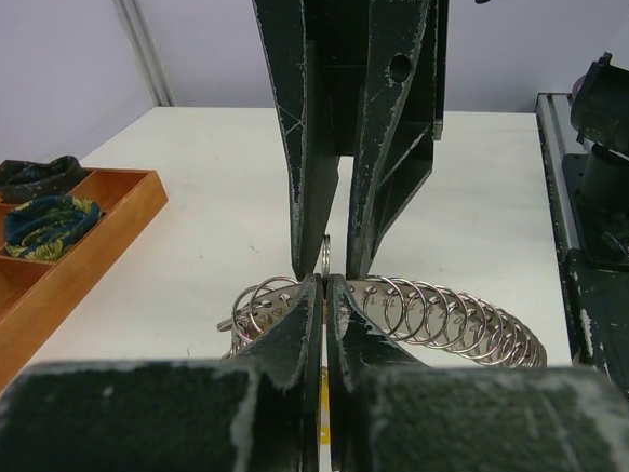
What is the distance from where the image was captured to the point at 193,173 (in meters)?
0.618

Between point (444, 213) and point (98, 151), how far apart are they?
576 mm

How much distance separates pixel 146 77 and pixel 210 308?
0.635 m

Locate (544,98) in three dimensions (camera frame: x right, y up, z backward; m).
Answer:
(0.368, 0.220, -0.652)

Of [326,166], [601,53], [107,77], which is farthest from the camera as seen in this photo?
[107,77]

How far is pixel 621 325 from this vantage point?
32.6cm

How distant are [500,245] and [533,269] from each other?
0.135ft

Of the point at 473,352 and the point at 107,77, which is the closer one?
the point at 473,352

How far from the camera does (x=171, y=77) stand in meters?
0.861

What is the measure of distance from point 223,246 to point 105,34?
0.530 meters

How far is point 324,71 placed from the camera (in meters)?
0.168

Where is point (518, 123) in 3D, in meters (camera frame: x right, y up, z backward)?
(0.302, 0.167, -0.607)

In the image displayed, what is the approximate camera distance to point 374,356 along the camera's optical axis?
7.8cm

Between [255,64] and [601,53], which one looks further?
[255,64]

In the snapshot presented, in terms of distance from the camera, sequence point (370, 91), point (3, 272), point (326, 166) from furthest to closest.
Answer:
point (3, 272) → point (326, 166) → point (370, 91)

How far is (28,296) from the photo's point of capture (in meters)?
0.382

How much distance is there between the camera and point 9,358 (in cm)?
37.2

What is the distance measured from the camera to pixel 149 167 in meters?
0.647

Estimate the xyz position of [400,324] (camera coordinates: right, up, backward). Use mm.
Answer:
(30, -31, -148)

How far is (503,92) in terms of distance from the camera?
0.683 meters

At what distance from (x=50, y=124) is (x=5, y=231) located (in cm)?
30.3

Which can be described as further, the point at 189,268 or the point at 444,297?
the point at 189,268

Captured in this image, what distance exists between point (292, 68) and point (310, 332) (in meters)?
0.103
